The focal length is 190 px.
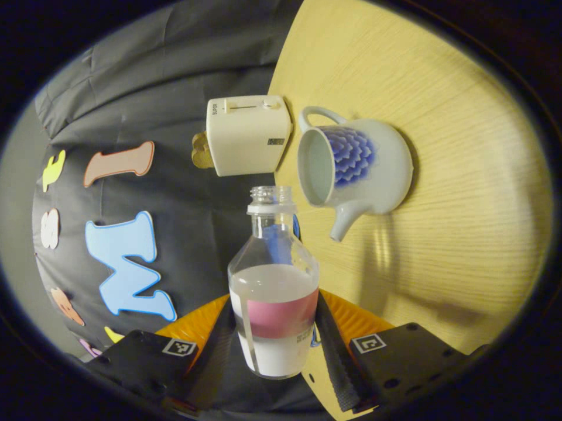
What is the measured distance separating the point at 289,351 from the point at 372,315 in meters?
0.069

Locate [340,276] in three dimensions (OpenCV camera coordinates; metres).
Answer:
(0.088, 0.109, 0.247)

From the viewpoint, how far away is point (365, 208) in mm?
118

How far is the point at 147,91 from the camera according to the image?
0.514 meters

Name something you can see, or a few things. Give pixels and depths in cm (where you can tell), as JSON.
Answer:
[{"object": "clear water bottle", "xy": [273, 275]}, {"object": "white teapot", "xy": [362, 170], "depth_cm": 10.3}, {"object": "white toaster", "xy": [244, 134], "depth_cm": 31.0}]

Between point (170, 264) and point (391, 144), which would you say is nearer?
point (391, 144)

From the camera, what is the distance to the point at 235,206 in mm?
526

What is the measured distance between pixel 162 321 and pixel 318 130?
688 millimetres

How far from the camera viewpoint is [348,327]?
85mm

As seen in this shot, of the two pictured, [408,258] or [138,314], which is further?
[138,314]

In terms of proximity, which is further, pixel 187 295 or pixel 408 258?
pixel 187 295

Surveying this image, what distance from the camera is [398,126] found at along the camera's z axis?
0.113 metres

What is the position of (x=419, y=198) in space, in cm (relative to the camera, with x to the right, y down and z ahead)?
(10.6, -1.1, 11.5)

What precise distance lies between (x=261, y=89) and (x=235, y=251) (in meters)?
0.707

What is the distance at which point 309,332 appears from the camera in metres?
0.113

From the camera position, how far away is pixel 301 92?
10.13 inches

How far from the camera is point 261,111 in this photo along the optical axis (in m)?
0.295

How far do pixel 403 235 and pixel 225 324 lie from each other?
0.158 metres
